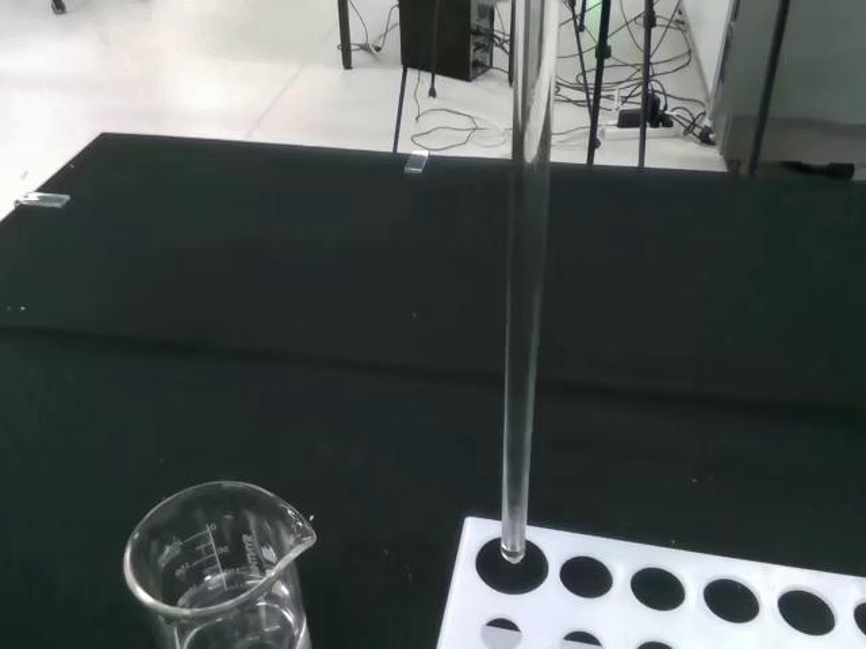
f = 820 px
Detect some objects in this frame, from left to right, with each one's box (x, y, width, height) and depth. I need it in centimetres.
1. glass beaker: [123, 481, 192, 168], 39.5 cm
2. black computer tower: [399, 0, 96, 81], 276.7 cm
3. white power strip: [438, 518, 428, 131], 33.4 cm
4. white power strip: [603, 122, 80, 19], 248.9 cm

